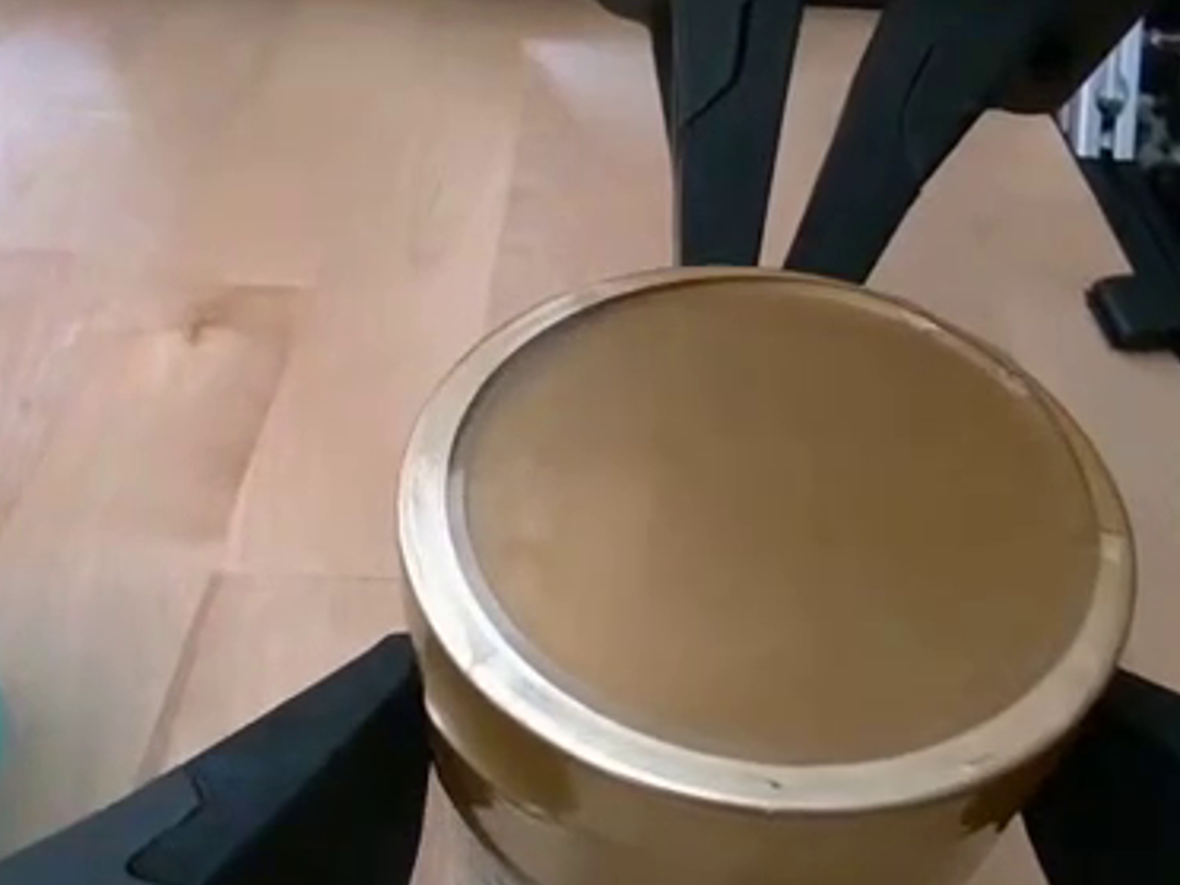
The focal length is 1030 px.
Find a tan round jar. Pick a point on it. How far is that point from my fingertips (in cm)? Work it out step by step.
Where the fingertips would meet: at (709, 696), depth ≈ 11.0 cm
Tan round jar: at (772, 556), depth ≈ 8.0 cm
Forward = object depth − fingertip depth = 8.0 − 11.0 = -3.0 cm
Right of the fingertips ≈ 0.2 cm
Down from the fingertips ≈ -1.6 cm
Straight-line distance = √(forward² + right² + down²) = √((-3.0)² + 0.2² + (-1.6)²) = 3.4 cm
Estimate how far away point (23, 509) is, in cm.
18.9
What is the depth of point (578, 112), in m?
0.28
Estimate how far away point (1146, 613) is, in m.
0.18
